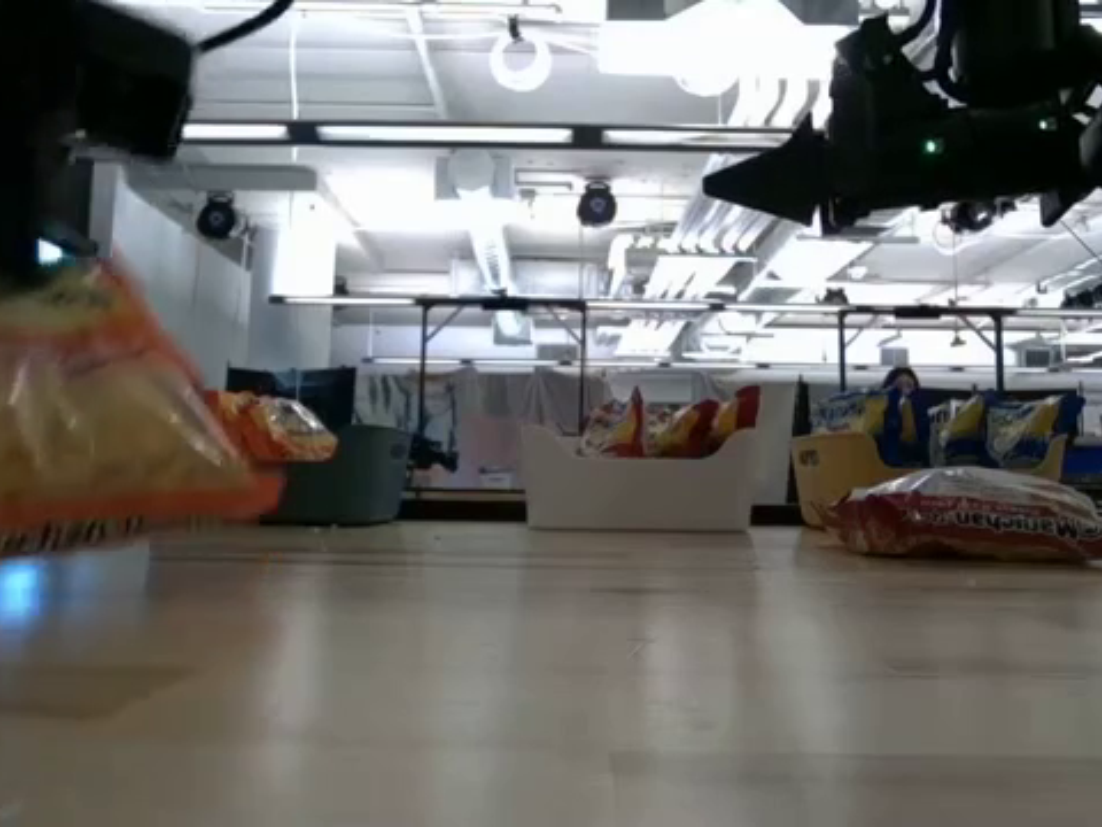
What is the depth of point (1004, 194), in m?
0.455
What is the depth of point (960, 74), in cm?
46.2
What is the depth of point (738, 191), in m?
0.494
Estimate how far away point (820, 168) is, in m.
0.455
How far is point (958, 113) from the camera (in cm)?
44.4
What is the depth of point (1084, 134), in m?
0.449
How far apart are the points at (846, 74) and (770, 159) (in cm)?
8.9
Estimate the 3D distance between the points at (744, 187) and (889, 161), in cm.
8.7
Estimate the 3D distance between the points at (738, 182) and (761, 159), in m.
0.020
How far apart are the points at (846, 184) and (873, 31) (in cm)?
12.0
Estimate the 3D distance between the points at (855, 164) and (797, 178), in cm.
8.5
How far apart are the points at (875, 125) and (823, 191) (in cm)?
6.6
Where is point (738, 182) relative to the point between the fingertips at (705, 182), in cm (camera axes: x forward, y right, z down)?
-1.6, 1.8, 0.5
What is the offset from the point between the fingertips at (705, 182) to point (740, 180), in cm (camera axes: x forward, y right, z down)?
-1.7, 1.9, 0.4
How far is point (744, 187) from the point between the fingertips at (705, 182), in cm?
3.0
